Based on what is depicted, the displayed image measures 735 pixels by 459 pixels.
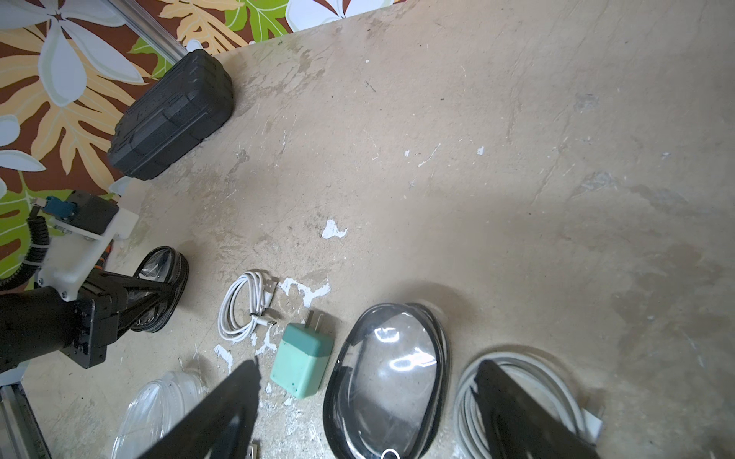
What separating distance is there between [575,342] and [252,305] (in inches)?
11.06

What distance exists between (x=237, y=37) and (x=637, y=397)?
754 millimetres

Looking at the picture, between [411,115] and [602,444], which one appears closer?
[602,444]

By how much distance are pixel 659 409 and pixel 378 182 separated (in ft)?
0.80

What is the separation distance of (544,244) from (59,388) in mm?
690

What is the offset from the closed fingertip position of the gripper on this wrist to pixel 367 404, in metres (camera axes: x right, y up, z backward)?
(0.001, -0.078, -0.106)

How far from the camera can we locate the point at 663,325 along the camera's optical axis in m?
0.15

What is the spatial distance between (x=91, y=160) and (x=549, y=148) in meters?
0.81

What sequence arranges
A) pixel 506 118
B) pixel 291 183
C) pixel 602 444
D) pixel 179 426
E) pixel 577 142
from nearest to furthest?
1. pixel 179 426
2. pixel 602 444
3. pixel 577 142
4. pixel 506 118
5. pixel 291 183

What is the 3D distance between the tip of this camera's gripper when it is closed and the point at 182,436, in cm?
5.6

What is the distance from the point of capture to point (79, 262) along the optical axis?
236mm

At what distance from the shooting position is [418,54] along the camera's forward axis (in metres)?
0.32

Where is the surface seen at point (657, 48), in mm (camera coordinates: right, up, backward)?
(233, 135, -205)

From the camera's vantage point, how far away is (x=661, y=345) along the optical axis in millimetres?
150

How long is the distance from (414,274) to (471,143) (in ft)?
0.42

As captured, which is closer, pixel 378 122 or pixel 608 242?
pixel 608 242

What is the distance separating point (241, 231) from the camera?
343 millimetres

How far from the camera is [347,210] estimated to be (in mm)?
281

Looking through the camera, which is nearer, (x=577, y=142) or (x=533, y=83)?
(x=577, y=142)

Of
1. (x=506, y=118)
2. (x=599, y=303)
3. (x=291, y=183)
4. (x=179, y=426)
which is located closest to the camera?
(x=179, y=426)

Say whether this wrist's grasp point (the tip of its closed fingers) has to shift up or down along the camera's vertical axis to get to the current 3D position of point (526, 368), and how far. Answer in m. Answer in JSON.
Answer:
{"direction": "down", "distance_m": 0.037}

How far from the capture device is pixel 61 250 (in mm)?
231

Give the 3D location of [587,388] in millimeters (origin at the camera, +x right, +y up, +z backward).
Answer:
(135, -91, -157)

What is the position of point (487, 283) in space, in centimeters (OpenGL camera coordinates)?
(9.4, -4.0, -20.0)

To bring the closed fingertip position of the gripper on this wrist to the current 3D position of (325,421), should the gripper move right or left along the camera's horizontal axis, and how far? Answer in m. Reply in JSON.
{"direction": "left", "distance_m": 0.028}

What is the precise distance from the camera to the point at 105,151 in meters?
0.56

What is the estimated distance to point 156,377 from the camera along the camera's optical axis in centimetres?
32.1
